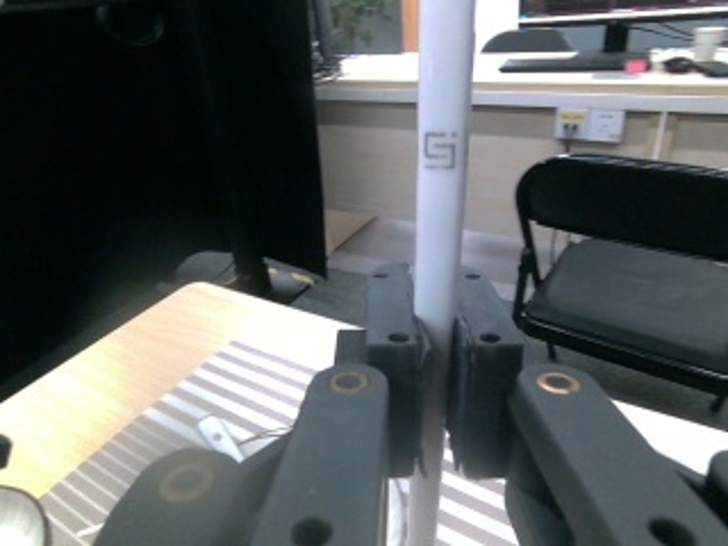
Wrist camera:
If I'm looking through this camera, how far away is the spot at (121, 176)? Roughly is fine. 5 ft.
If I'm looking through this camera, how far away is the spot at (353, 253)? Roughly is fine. 7 ft.
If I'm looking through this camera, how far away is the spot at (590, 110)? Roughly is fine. 4 ft.
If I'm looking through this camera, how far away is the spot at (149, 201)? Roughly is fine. 5 ft.
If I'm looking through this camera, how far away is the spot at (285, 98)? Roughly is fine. 5 ft.
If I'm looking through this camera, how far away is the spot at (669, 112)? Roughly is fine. 4 ft.
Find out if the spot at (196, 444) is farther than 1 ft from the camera Yes.
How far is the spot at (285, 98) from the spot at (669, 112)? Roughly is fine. 3 ft.
